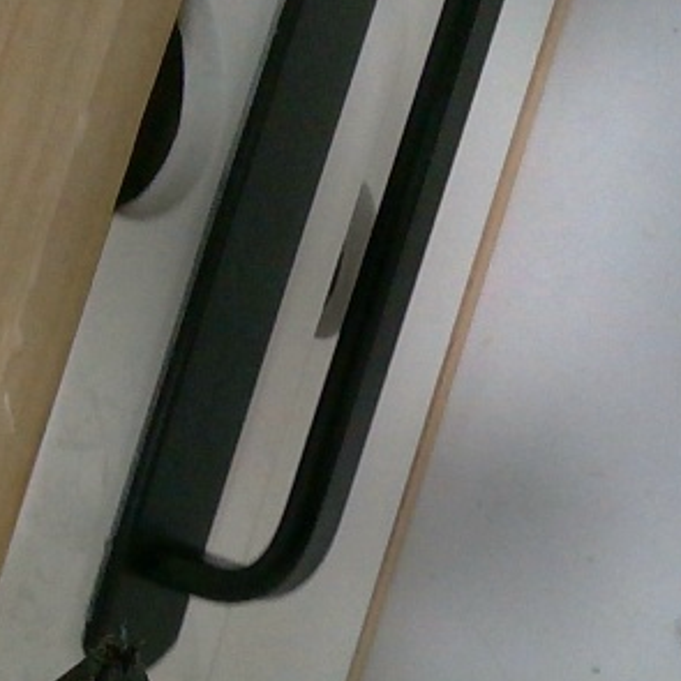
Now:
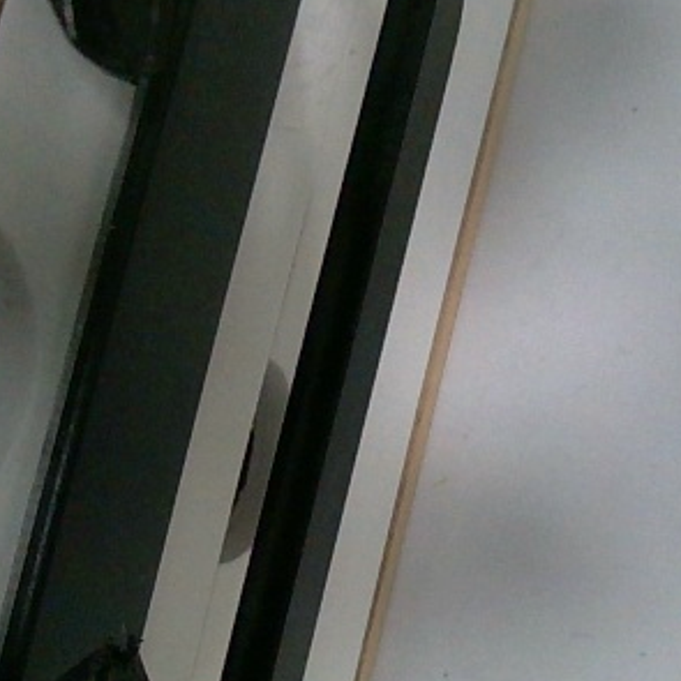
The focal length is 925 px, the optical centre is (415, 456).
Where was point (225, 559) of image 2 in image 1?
[319, 336]
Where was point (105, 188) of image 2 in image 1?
[271, 4]
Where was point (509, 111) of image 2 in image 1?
[565, 28]
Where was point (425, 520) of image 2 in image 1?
[470, 374]
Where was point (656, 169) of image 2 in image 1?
out of view
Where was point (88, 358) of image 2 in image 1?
[251, 127]
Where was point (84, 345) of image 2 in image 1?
[248, 117]
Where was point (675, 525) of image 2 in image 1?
out of view
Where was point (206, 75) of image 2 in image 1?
out of view
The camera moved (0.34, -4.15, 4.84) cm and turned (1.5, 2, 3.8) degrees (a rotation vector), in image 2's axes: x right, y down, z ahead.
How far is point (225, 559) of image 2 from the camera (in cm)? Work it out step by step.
In image 1: (319, 336)
Lens distortion: small
Corrected for the turn = (319, 336) rotated by (-1.5, -2, -3.8) degrees = (280, 368)
Disparity in y = 368 − 559 = -191 px
Pixels from centre = 368 − 456 = -88 px
Depth = (focal length × move down − pixels from centre × move ahead) / disparity = (925 × (-4.15) − (-88) × 4.84) / (-191) = (-3838.75 − (-425.92)) / (-191) = -3412.83 / (-191) = 17.9 cm
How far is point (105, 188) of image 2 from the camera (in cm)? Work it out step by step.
In image 1: (271, 4)
Lens distortion: small
Corrected for the turn = (271, 4) rotated by (-1.5, -2, -3.8) degrees = (211, 42)
Disparity in y = 42 − 188 = -146 px
Pixels from centre = 42 − 456 = -414 px
Depth = (focal length × move down − pixels from centre × move ahead) / disparity = (925 × (-4.15) − (-414) × 4.84) / (-146) = (-3838.75 − (-2003.76)) / (-146) = -1834.99 / (-146) = 12.6 cm
